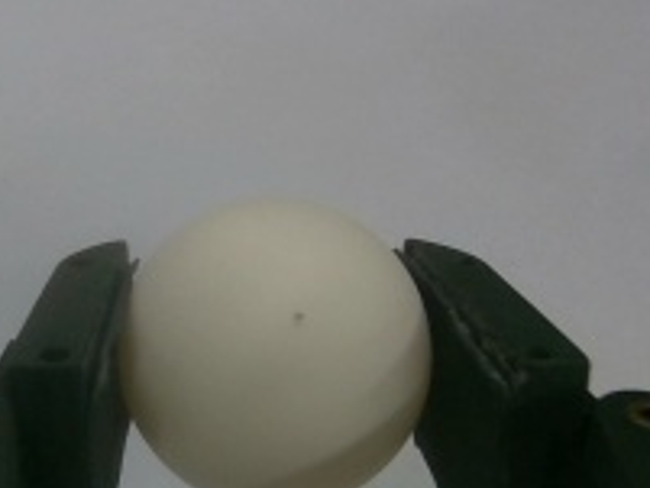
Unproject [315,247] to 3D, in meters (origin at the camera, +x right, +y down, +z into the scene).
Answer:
(-0.001, 0.000, 0.074)

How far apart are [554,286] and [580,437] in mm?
223

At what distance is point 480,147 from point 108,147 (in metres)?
0.162

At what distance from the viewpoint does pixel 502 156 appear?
32.4 cm

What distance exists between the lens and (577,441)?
67 mm

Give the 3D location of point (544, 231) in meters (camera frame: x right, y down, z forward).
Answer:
(0.086, -0.005, 0.300)

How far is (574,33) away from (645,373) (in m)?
0.224

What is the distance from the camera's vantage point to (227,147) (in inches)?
10.72

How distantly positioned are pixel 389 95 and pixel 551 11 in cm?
15.6

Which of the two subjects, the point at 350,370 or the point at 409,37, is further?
the point at 409,37

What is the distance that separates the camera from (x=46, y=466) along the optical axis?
0.238ft

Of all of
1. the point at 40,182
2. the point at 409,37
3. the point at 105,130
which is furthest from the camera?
the point at 409,37

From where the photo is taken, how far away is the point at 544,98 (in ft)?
1.200

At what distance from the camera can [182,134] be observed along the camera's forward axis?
0.268 meters

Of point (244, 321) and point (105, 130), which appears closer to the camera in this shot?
point (244, 321)

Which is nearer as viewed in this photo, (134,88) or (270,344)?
(270,344)

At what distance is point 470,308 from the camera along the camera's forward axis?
0.073 m

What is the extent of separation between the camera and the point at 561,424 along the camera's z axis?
6.6 cm

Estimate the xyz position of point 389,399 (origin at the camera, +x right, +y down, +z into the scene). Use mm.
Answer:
(6, 16, 74)

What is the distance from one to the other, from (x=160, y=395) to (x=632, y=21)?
17.49 inches

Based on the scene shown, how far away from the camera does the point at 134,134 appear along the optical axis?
0.853 feet

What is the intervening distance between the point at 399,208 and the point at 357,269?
0.684 feet

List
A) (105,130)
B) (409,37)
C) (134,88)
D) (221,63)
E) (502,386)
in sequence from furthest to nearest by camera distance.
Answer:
(409,37) > (221,63) > (134,88) > (105,130) > (502,386)
